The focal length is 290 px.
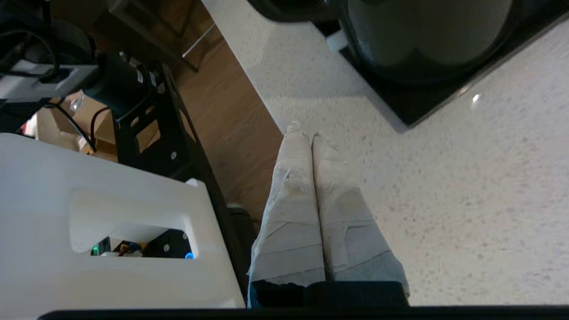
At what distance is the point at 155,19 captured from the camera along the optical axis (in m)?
1.916

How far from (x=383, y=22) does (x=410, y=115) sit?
90 mm

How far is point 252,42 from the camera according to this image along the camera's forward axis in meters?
0.407

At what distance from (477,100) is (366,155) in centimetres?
10.4

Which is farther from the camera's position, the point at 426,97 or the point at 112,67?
the point at 112,67

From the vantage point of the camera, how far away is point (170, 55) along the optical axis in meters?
1.895

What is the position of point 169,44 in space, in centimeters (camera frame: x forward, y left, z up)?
(191.2, 77.9, 77.2)

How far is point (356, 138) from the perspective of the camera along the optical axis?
291mm

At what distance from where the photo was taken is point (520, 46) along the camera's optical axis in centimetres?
23.0

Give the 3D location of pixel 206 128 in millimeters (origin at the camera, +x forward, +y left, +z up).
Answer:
(1555, 426, 169)

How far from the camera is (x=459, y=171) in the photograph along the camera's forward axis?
237mm

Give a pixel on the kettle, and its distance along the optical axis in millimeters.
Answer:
[422, 35], 207 millimeters

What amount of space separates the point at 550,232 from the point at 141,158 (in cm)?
50.5

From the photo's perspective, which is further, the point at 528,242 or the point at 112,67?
the point at 112,67

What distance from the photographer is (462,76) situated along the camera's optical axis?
0.245 m

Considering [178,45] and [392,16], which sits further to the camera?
[178,45]

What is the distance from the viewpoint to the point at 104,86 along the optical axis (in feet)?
1.470

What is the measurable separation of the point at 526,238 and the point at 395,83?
6.37 inches
